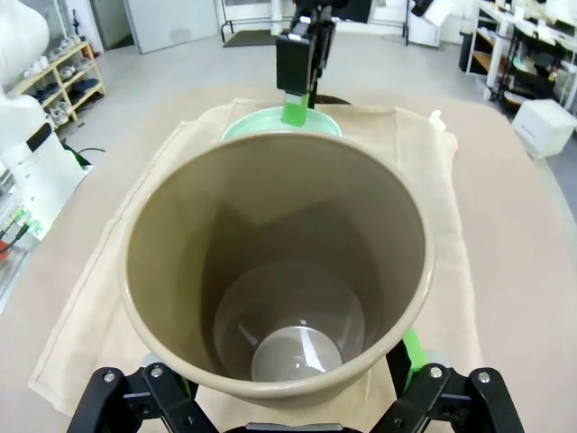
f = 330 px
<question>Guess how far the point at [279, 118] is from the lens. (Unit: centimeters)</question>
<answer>Roughly 32.8 cm.</answer>
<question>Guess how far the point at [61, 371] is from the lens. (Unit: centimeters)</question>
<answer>Roughly 21.4 cm.</answer>
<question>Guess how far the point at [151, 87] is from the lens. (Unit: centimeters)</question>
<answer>Roughly 262.2 cm.</answer>
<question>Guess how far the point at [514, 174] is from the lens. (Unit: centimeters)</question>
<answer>Roughly 33.1 cm.</answer>
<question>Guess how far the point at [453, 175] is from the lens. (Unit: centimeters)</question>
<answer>Roughly 33.5 cm.</answer>
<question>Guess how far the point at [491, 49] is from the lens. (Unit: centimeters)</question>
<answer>Roughly 216.7 cm.</answer>
